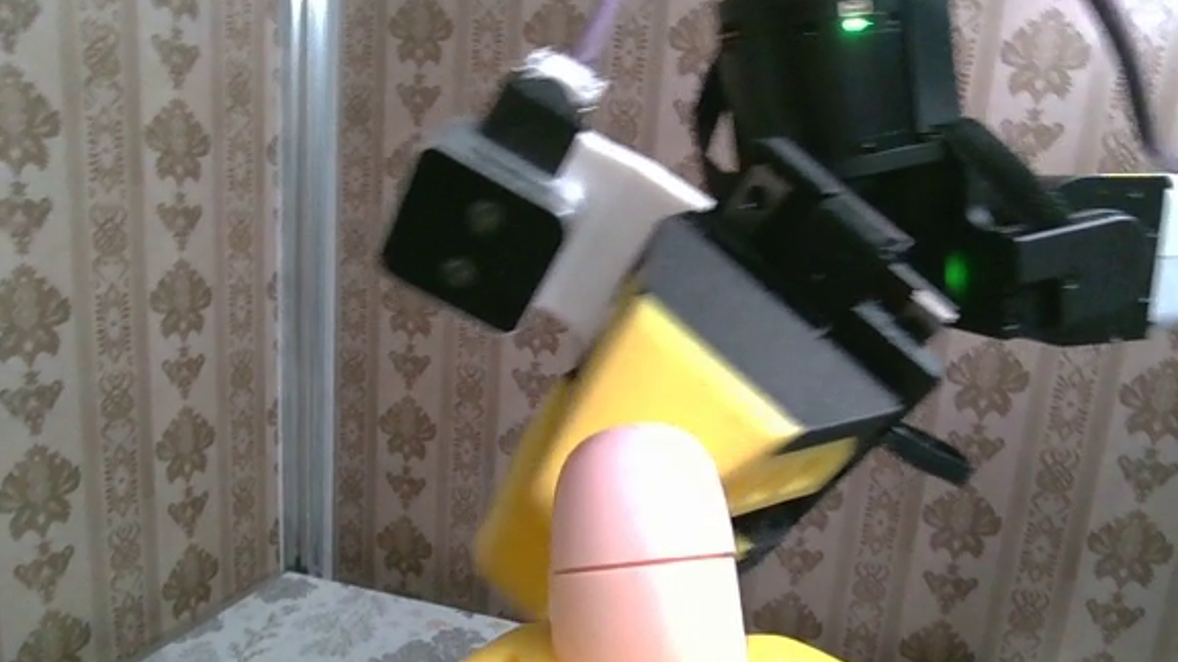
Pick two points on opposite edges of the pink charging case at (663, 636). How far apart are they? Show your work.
Real span ≈ 1.9 cm
Edges: (552, 650), (742, 627)
Span in the image = √((742 − 552)² + (650 − 627)²) = 191 px
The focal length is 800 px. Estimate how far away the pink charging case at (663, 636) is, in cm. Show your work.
Depth = focal length × real span ÷ span in the image = 800 × 1.9 ÷ 191 = 8.0 cm
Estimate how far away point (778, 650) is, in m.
0.082
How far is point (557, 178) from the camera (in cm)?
19.9
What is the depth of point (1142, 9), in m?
0.621
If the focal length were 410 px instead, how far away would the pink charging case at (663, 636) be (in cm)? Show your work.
Depth = focal length × real span ÷ span in the image = 410 × 1.9 ÷ 191 = 4.1 cm
